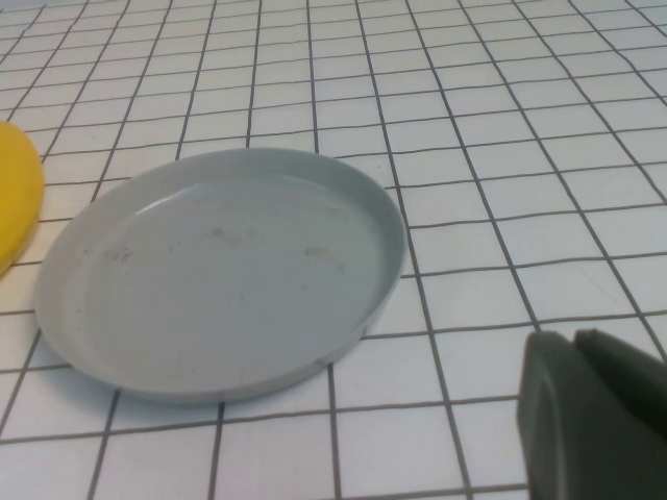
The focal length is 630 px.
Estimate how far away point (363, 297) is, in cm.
31.2
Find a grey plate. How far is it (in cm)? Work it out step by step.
Pixel: (224, 271)
Edge pixels: (35, 307), (405, 246)
Apparent size = sqrt((405 - 35)^2 + (307 - 246)^2) = 375 px
Actual size ≈ 18.3 cm
Distance from the camera = focal length * actual size / apparent size = 630 * 18.3 / 375 = 30.7 cm
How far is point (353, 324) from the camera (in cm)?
29.9
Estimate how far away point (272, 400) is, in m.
0.274
